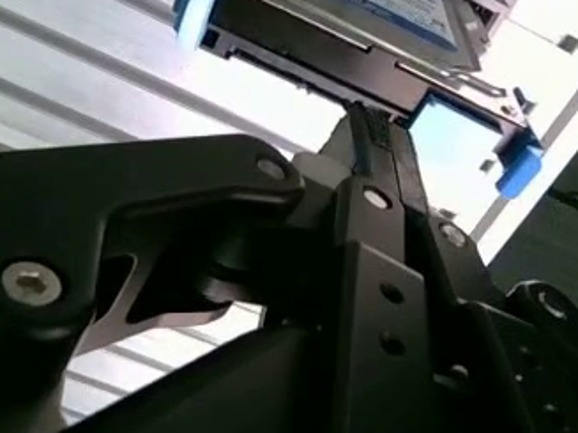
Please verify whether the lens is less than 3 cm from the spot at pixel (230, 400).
No.
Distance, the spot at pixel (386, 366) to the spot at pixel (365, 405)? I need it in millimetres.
8 mm.
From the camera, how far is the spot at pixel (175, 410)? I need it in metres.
0.071 m.
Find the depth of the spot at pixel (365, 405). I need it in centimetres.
7.3 cm.
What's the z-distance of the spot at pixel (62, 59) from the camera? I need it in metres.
0.372 m.
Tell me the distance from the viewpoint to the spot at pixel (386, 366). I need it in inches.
3.1 in.
